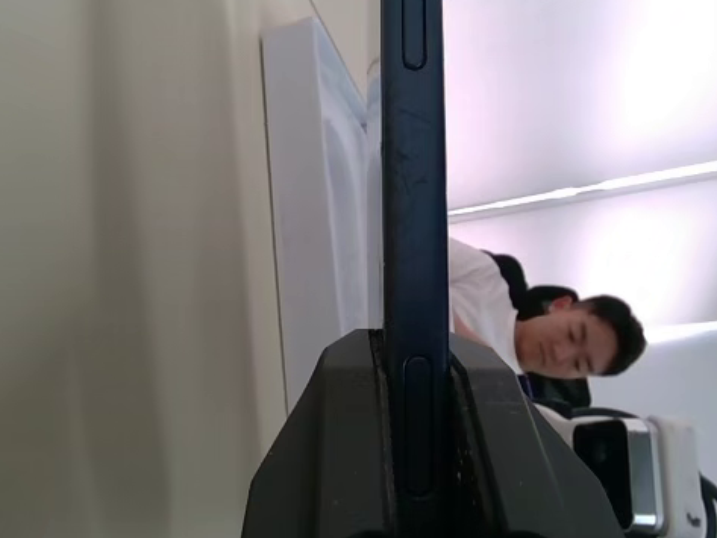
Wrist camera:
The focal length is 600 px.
Operator: Estimate how far from the lens pixel (641, 528) is.
Robot: 0.213 meters
Operator: Estimate how far from the lens the phone seen at (413, 156) is.
Robot: 0.080 meters
Operator: Estimate how far from the lens pixel (222, 15) is.
Robot: 0.243 meters
Operator: Estimate how far from the lens pixel (463, 493) is.
Robot: 0.066 meters
Operator: Estimate how far from the lens pixel (399, 173) is.
Robot: 0.079 meters
